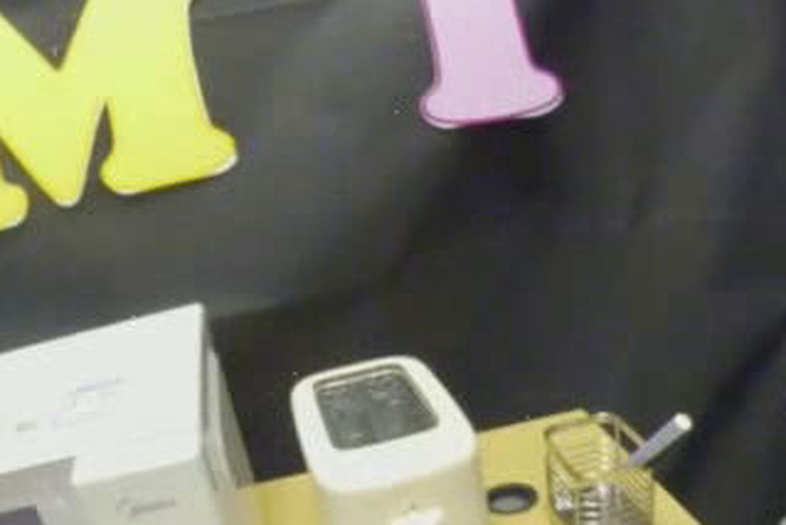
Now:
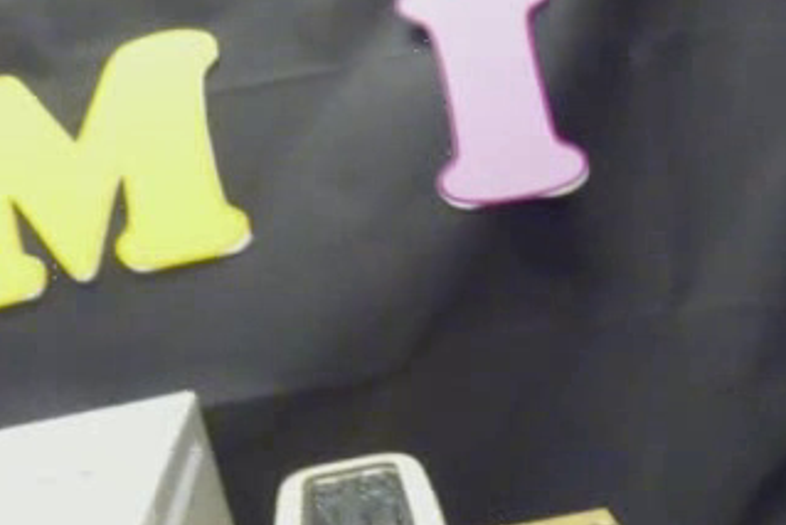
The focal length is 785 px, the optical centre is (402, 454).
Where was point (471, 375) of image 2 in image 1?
[449, 287]
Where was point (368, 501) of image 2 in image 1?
[372, 403]
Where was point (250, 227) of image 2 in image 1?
[235, 148]
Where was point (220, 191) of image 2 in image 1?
[205, 114]
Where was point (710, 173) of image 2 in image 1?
[671, 100]
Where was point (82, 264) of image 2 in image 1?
[65, 189]
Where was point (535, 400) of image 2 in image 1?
[510, 312]
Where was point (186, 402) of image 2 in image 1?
[194, 314]
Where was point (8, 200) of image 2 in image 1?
out of view
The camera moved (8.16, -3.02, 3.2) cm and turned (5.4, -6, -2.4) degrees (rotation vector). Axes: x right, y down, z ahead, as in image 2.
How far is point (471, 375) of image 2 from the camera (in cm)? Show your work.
Match in image 1: (449, 287)
Lens distortion: too large to triangulate
Depth: about 89.7 cm
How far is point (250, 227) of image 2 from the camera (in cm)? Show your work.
Match in image 1: (235, 148)
Lens distortion: too large to triangulate
Depth: about 82.8 cm
